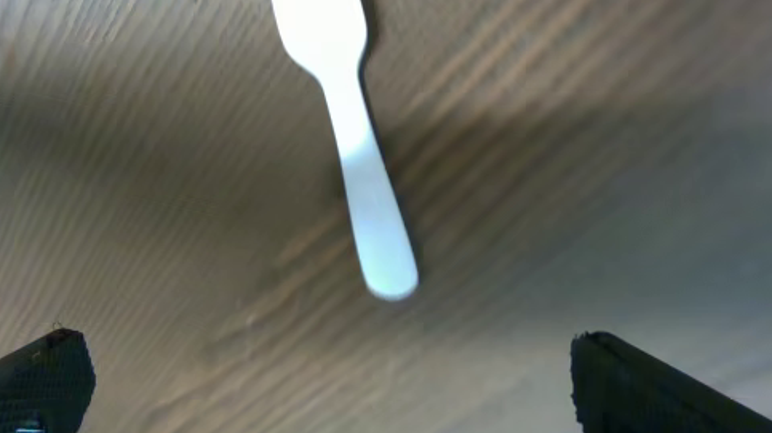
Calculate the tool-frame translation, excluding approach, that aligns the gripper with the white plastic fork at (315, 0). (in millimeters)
2 mm left / 51 mm up
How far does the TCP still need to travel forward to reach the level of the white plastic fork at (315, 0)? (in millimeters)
94 mm
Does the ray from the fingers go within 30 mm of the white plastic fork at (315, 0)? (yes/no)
no
